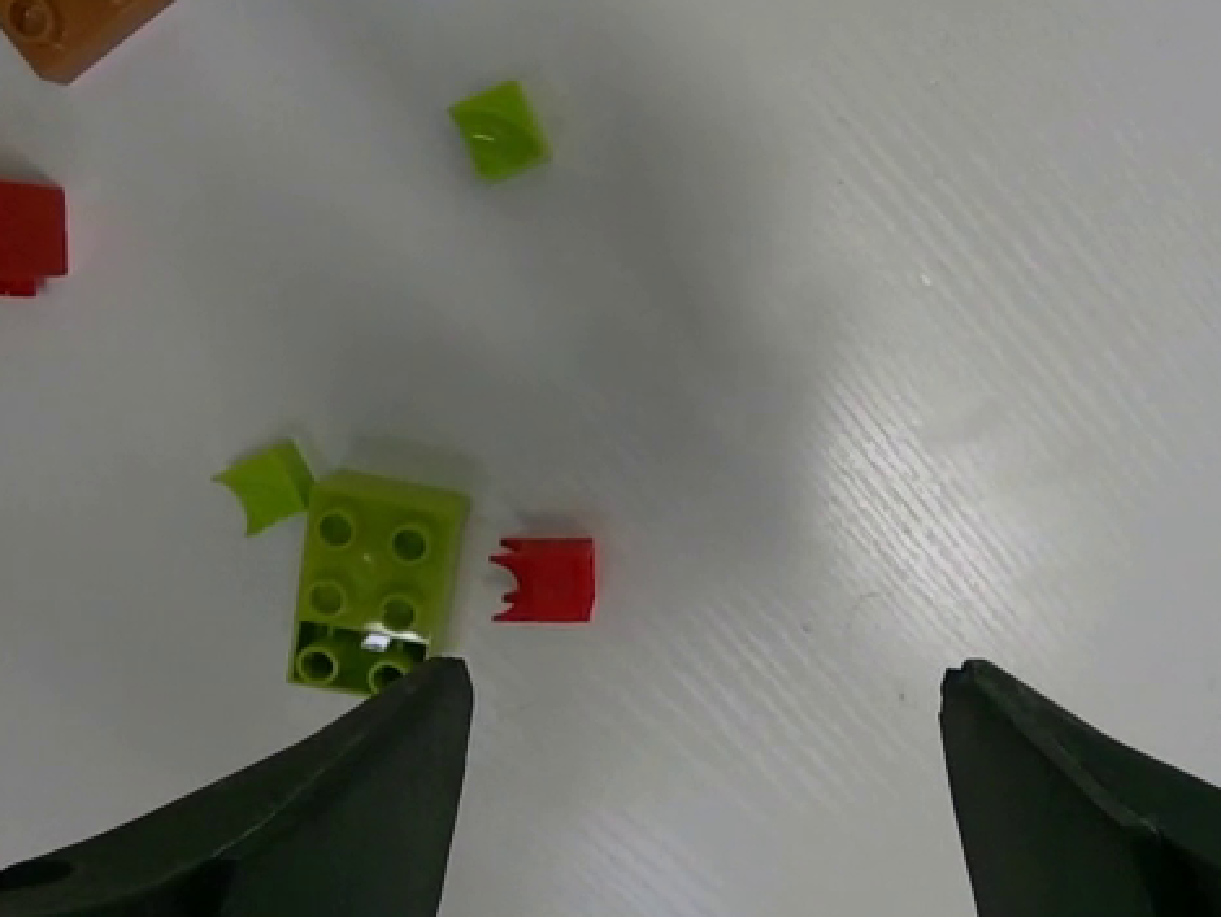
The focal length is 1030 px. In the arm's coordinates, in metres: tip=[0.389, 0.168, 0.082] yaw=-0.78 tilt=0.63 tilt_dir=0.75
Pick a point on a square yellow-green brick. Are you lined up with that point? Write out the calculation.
Square yellow-green brick: at (500, 125)
Where the gripper would land if lowered straight down: (695, 525)
Gap right in the picture ≈ -0.040 m
Gap up in the picture ≈ 0.089 m
Picture right, in the arm's axes = (cos(yaw), sin(yaw)) = (cos(-0.78), sin(-0.78)) = (0.711, -0.703)
Picture up, in the arm's axes = (-sin(yaw), cos(yaw)) = (0.703, 0.711)
Move = gap right × picture right + gap up × picture up = -0.040 × (0.711, -0.703) + 0.089 × (0.703, 0.711) = (0.034, 0.091) m
New position = tip + move = (0.389, 0.168) + (0.034, 0.091) = (0.423, 0.259) m
Length of the move = √(0.034² + 0.091²) = 0.097 m
Lined up (within 0.02 m)? 0.097 ≥ 0.02, so no
